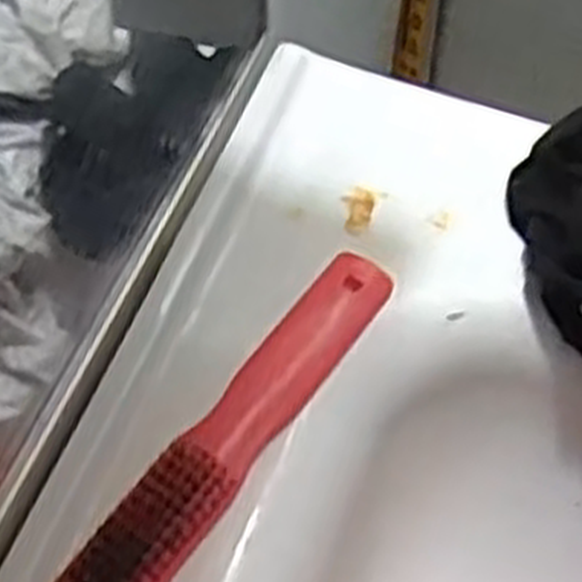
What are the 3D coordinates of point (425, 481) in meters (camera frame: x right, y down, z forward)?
(0.065, 0.091, 0.573)

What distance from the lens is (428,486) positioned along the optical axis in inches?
22.57

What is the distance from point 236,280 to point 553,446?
173 millimetres

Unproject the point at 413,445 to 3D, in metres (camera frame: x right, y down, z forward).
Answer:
(0.058, 0.073, 0.569)

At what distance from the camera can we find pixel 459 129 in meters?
0.622

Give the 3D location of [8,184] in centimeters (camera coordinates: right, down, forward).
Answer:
(-14.3, -5.4, 58.5)

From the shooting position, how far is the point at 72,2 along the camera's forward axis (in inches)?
24.64

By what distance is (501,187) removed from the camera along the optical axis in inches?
23.63

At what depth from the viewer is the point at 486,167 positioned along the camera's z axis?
2.003 ft

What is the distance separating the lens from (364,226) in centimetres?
57.5

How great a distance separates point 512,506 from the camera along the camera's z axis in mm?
576

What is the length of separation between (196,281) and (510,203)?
6.39 inches

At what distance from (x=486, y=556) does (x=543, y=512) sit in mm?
35

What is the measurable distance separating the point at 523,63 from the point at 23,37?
0.562 metres

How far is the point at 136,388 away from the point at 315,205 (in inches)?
5.08

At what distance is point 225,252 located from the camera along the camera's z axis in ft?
1.935

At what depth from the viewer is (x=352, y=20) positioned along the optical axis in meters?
1.096

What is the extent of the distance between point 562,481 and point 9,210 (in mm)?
299
